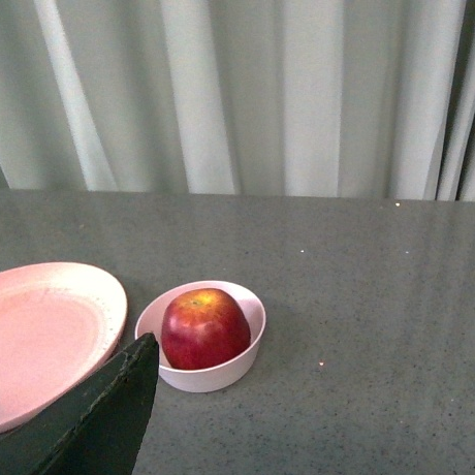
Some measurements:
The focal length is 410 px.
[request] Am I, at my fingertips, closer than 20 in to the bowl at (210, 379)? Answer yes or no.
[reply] yes
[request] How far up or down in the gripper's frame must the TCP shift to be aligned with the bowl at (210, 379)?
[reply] down by 7.8 in
